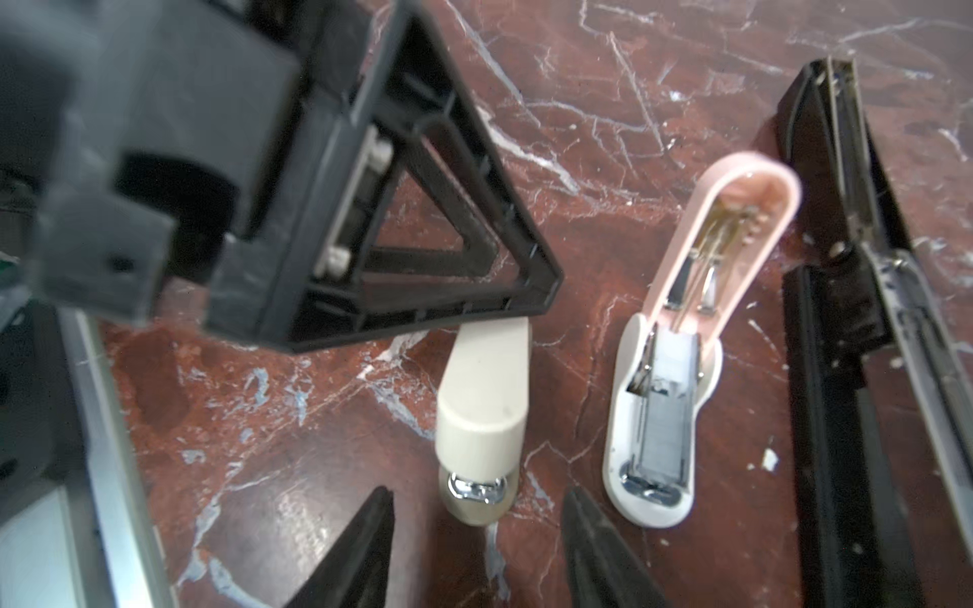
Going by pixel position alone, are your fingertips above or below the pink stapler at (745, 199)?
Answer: Below.
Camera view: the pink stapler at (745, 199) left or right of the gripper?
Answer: Right.
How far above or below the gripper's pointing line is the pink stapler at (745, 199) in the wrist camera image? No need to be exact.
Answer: 69 millimeters up.
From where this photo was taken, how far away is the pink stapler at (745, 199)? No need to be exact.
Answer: 96 millimeters.
